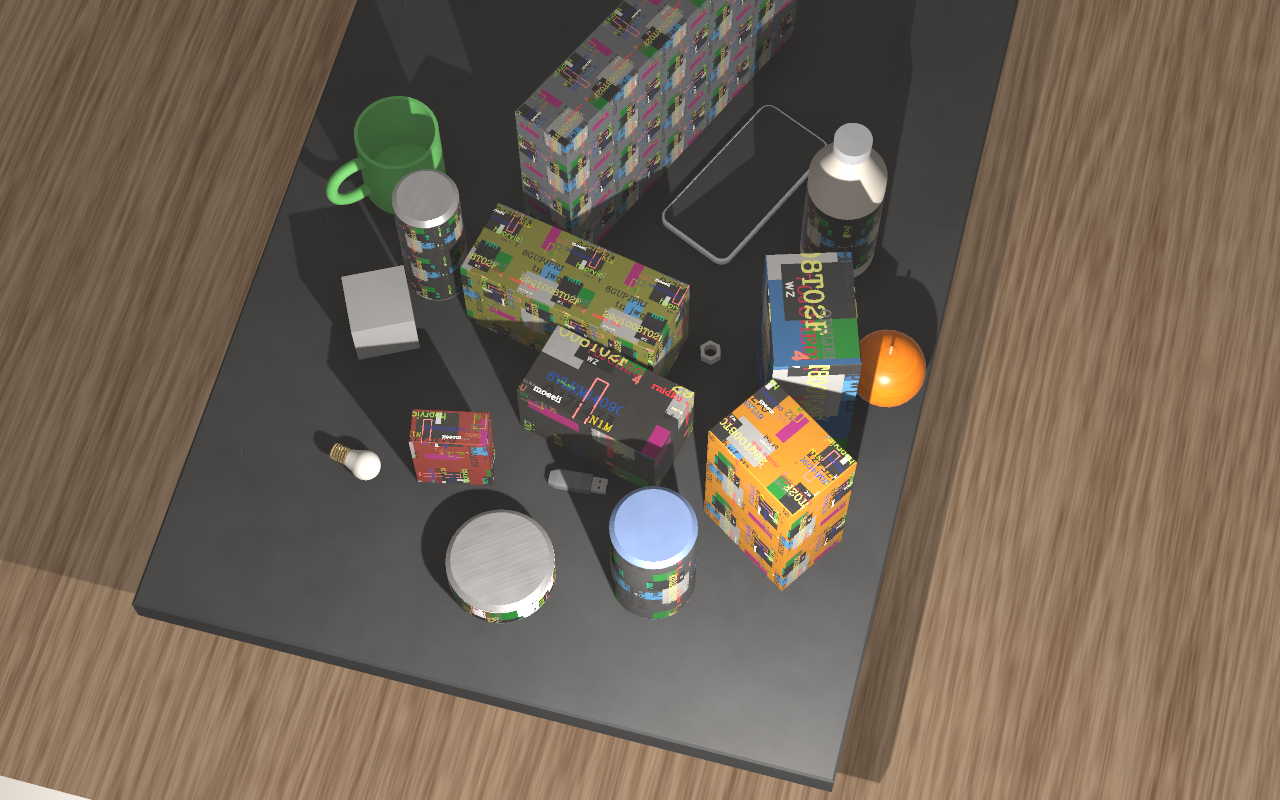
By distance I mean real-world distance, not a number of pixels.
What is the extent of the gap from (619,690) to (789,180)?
18.46 inches

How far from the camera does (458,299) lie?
77.04 inches

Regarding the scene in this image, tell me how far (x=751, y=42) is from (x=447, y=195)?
0.316 metres

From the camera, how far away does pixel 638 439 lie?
1824 millimetres

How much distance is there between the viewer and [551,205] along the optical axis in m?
1.895

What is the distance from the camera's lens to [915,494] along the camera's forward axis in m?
2.716

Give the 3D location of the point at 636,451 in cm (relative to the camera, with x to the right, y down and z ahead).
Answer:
(-0.3, 4.0, 182.4)

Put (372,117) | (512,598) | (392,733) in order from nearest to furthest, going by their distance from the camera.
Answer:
(512,598) < (372,117) < (392,733)

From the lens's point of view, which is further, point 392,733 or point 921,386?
point 392,733

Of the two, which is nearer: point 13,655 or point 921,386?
point 921,386

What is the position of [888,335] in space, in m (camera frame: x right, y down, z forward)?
(0.199, -0.052, 1.882)

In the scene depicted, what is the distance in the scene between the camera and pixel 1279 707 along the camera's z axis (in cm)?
260.9

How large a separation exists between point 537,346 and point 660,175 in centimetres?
19.4

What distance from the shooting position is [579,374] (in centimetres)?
184.8

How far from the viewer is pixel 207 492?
188.7 centimetres

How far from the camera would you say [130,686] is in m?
2.626

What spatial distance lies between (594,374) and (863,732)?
0.893 meters

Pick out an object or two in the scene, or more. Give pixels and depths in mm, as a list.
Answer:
- box (811, 335): 1744 mm
